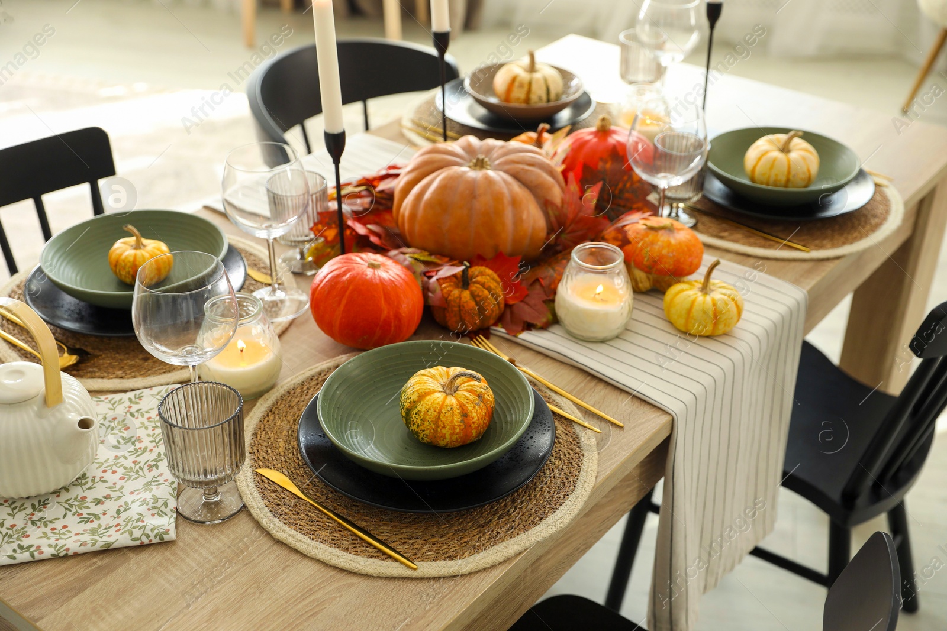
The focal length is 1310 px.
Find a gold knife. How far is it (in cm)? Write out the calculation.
Pixel: (334, 517)
Edges: (255, 469), (416, 568)
Span in the image = √((416 − 255)² + (568 − 469)²) = 189 px
Actual span ≈ 19.0 cm
Distance = focal length × actual span / span in the image = 1310 × 19.0 / 189 = 131.7 cm
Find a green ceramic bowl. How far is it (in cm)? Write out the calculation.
Pixel: (383, 423)
Edges: (318, 410), (532, 408)
Span in the image = √((532 − 318)² + (410 − 408)²) = 214 px
Actual span ≈ 23.1 cm
Distance = focal length × actual span / span in the image = 1310 × 23.1 / 214 = 141.4 cm
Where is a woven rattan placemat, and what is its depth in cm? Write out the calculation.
Pixel: (405, 528)
Edges: (237, 479), (575, 514)
Span in the image = √((575 − 237)² + (514 − 479)²) = 340 px
Actual span ≈ 34.4 cm
Distance = focal length × actual span / span in the image = 1310 × 34.4 / 340 = 132.5 cm
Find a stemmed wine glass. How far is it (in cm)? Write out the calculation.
Pixel: (268, 210)
Edges: (258, 144), (285, 318)
Span in the image = √((285 − 258)² + (318 − 144)²) = 176 px
Actual span ≈ 21.2 cm
Distance = focal length × actual span / span in the image = 1310 × 21.2 / 176 = 157.8 cm
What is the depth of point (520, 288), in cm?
162.9
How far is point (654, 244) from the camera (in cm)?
163.4
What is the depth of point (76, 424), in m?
1.318
